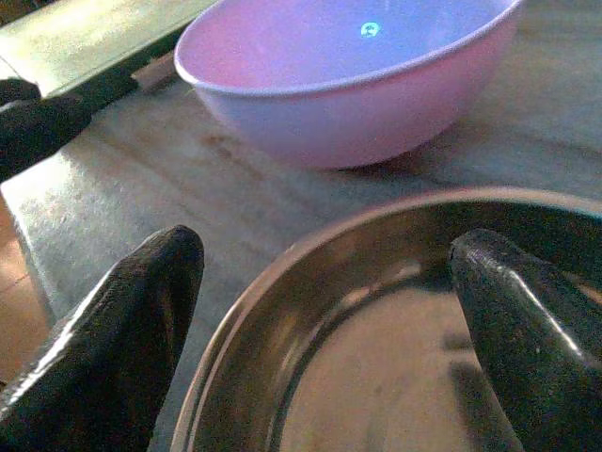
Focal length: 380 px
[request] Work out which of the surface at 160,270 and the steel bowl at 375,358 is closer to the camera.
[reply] the surface at 160,270
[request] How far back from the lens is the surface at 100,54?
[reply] roughly 32.6 cm
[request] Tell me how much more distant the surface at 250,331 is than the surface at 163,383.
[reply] roughly 3.9 cm
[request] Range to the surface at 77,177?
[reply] roughly 24.3 cm
